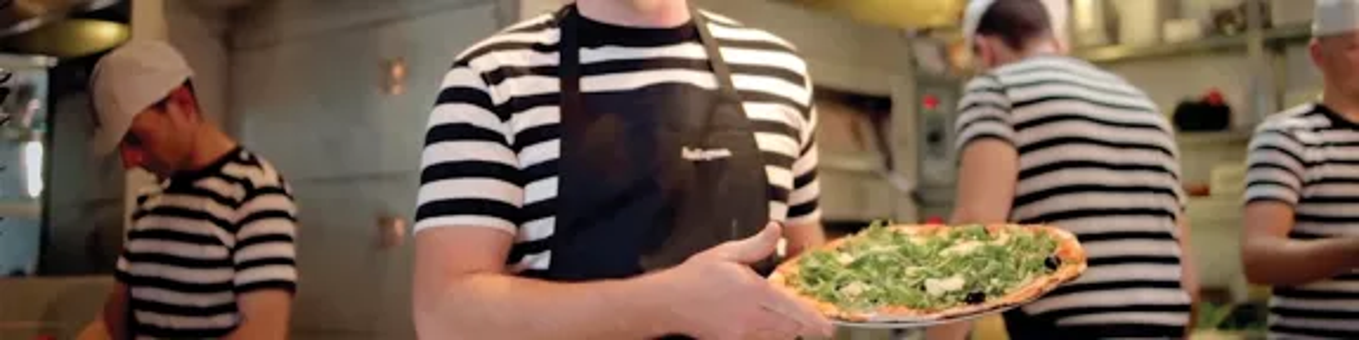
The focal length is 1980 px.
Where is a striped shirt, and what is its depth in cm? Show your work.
Pixel: (615, 64)
Edge pixels: (426, 149), (809, 83)
Apparent size = √((809 − 426)² + (149 − 83)²) = 389 px
Actual size ≈ 46.6 cm
Distance = focal length × actual size ÷ apparent size = 1980 × 46.6 ÷ 389 = 237.2 cm
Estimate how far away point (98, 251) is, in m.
2.744
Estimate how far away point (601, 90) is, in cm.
242.4
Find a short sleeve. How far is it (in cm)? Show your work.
Pixel: (469, 159)
Edge pixels: (462, 62), (471, 225)
Apparent size = √((471 − 462)² + (225 − 62)²) = 163 px
Actual size ≈ 19.1 cm
Distance = focal length × actual size ÷ apparent size = 1980 × 19.1 ÷ 163 = 232.0 cm
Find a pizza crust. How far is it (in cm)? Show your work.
Pixel: (953, 312)
Edge pixels: (778, 289), (1086, 265)
Apparent size = √((1086 − 778)² + (289 − 265)²) = 309 px
Actual size ≈ 37.3 cm
Distance = focal length × actual size ÷ apparent size = 1980 × 37.3 ÷ 309 = 239.0 cm
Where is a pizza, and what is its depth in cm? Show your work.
Pixel: (930, 270)
Edge pixels: (771, 282), (1083, 258)
Apparent size = √((1083 − 771)² + (282 − 258)²) = 313 px
Actual size ≈ 38.3 cm
Distance = focal length × actual size ÷ apparent size = 1980 × 38.3 ÷ 313 = 242.3 cm
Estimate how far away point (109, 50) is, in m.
2.729
